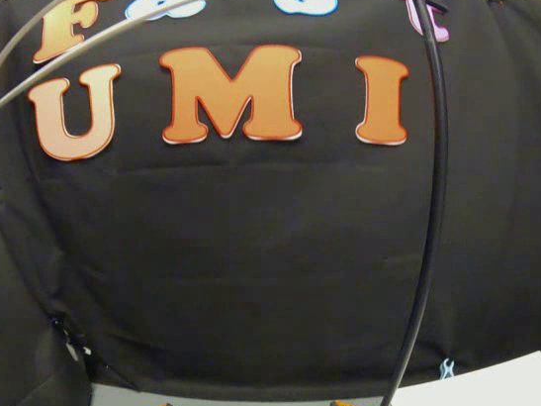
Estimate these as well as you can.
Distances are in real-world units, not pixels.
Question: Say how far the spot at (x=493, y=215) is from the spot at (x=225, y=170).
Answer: ~36.2 in

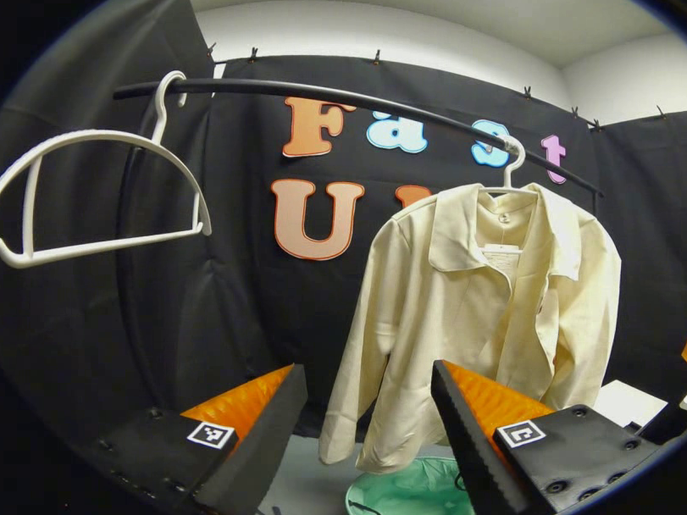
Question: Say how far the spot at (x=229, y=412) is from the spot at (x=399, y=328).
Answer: ~11.9 in

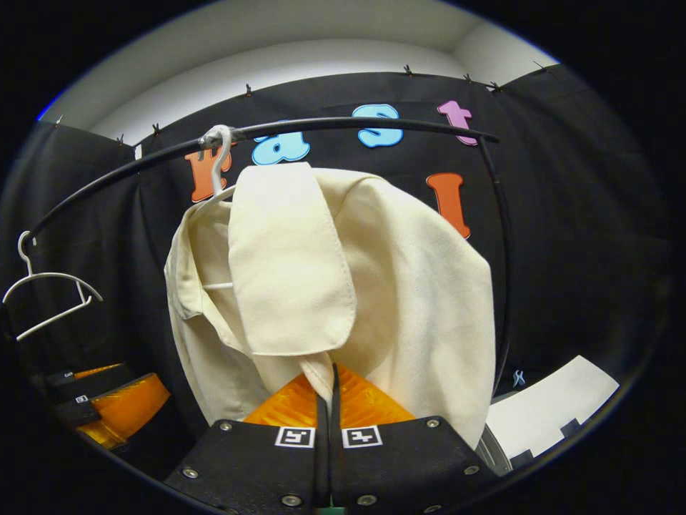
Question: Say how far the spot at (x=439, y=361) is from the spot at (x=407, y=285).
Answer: ~2.4 in

